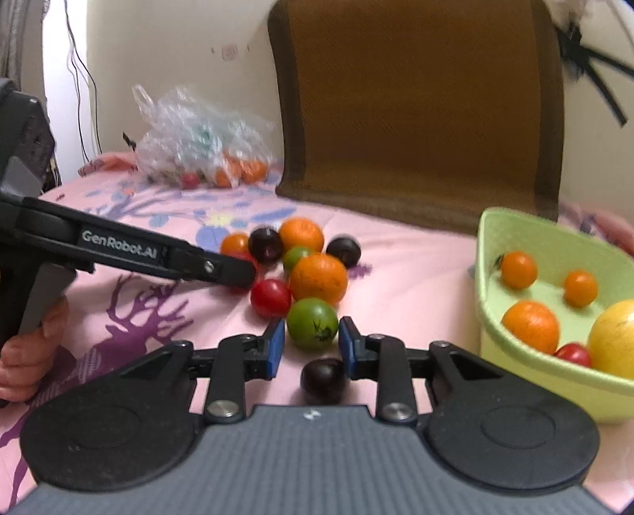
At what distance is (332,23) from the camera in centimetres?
29.6

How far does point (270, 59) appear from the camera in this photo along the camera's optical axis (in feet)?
1.22

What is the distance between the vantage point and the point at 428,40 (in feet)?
0.84

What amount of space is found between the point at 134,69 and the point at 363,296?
2.243 ft

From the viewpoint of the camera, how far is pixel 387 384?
0.218ft

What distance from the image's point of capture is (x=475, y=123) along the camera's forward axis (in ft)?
0.93

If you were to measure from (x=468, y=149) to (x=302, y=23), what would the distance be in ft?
0.90

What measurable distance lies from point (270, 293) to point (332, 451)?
137mm

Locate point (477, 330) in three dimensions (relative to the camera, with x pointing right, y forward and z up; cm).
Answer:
(11.0, 16.6, -5.0)

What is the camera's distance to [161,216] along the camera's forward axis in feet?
1.07

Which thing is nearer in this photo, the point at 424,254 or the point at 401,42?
the point at 424,254

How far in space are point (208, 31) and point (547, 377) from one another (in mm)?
593

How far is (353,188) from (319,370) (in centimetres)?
28.9

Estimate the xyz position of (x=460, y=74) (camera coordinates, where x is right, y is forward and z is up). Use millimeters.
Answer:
(174, 262, 208)

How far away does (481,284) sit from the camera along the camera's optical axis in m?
0.12

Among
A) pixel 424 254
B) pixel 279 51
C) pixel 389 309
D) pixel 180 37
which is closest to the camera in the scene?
pixel 389 309

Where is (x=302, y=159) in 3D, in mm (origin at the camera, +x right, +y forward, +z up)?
(-10, 423, 139)

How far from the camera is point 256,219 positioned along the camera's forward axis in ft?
1.03

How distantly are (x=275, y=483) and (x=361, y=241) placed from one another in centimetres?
24.0

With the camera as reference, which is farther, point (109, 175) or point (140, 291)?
point (109, 175)

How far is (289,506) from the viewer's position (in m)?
0.03

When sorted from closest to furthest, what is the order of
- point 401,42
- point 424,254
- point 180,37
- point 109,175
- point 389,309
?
1. point 389,309
2. point 424,254
3. point 401,42
4. point 180,37
5. point 109,175
